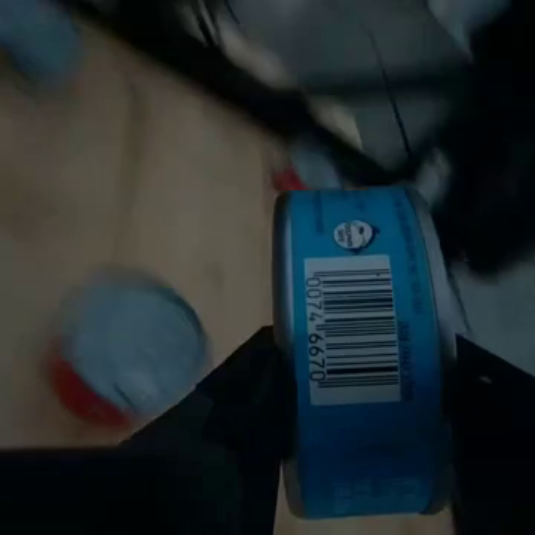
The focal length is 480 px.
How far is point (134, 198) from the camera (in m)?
0.374
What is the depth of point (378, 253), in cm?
9.5
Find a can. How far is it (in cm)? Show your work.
Pixel: (366, 336)
Edges: (287, 356), (453, 347)
Span in the image = √((453 − 287)² + (356 − 347)²) = 166 px
Actual span ≈ 3.1 cm
Depth = focal length × actual span ÷ span in the image = 480 × 3.1 ÷ 166 = 9.0 cm
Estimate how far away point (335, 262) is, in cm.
9.4
